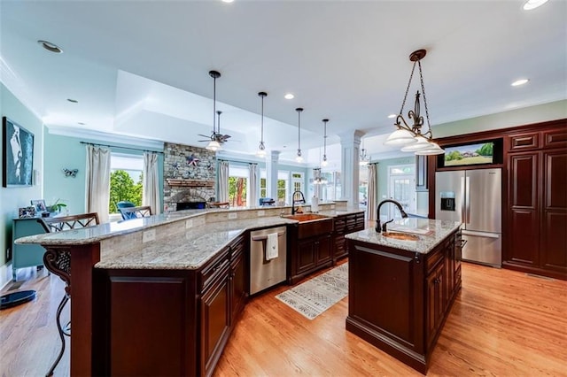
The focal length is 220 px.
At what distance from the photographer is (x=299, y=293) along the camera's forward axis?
2.80 meters

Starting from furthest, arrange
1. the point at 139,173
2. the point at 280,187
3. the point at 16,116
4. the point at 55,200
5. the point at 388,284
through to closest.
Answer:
the point at 280,187 > the point at 139,173 > the point at 55,200 > the point at 16,116 > the point at 388,284

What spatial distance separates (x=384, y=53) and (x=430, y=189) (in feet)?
10.7

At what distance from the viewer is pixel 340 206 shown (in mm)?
5098

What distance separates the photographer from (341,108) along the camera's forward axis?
3.68 m

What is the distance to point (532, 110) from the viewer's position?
11.2ft

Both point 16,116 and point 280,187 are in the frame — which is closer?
point 16,116

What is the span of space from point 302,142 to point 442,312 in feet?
17.9

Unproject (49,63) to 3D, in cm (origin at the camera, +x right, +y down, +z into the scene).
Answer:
(-284, -152, 262)

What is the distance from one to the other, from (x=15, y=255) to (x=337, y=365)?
436 cm

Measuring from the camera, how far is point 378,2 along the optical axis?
1.58 metres

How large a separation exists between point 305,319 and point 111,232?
1.93 metres

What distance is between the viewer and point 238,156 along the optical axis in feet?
27.3

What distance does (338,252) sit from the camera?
12.9 ft

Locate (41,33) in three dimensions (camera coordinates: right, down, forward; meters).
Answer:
(-2.16, -1.38, 1.92)

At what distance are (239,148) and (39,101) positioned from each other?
4600 mm

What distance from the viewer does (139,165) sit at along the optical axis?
6.25 metres

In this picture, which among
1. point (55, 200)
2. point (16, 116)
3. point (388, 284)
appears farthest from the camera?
point (55, 200)

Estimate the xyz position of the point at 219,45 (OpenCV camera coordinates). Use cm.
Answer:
(-62, -138, 207)

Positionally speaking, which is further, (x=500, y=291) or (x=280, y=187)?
(x=280, y=187)

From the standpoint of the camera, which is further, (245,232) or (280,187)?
(280,187)

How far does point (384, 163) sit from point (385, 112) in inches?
201

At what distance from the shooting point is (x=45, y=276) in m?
3.23
